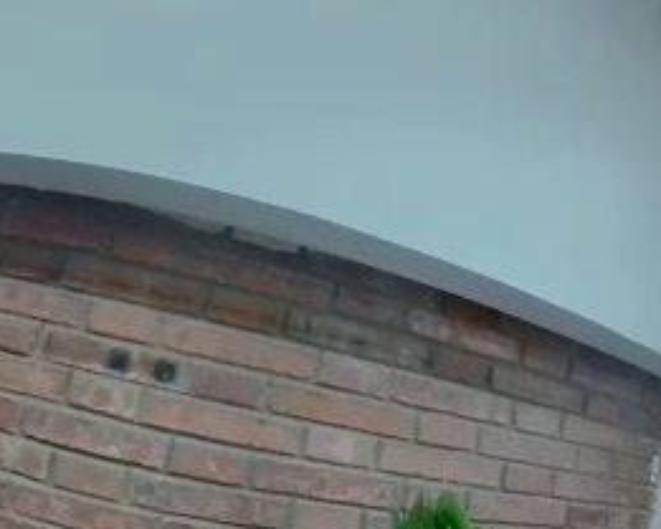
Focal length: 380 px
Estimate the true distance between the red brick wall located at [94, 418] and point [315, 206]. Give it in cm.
42.3 cm or so.
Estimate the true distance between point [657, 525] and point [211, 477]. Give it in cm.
94.4 cm or so.
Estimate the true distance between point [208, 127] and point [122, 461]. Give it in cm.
46.7 cm or so.
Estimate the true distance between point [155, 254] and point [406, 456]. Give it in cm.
49.7 cm or so.
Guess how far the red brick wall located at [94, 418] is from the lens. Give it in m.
I'd estimate 0.486 m.
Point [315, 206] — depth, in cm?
51.1 cm.
